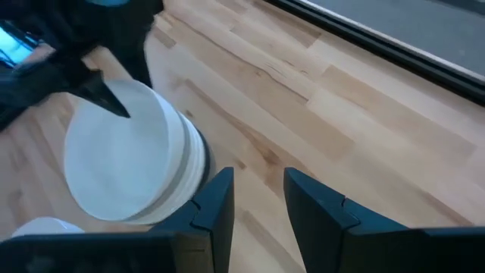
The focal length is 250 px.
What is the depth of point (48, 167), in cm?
50.8
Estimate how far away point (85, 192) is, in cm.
28.6
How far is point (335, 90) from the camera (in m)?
0.395
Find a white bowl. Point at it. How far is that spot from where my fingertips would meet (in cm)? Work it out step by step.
Where the fingertips would meet: pixel (265, 177), depth ≈ 10.9 cm
White bowl: pixel (125, 151), depth ≈ 31.8 cm
Forward = object depth - fingertip depth = 31.8 - 10.9 = 20.9 cm
Right of the fingertips ≈ -16.1 cm
Down from the fingertips ≈ 0.2 cm
Total distance = sqrt(forward^2 + right^2 + down^2) = sqrt(20.9^2 + (-16.1)^2 + 0.2^2) = 26.4 cm
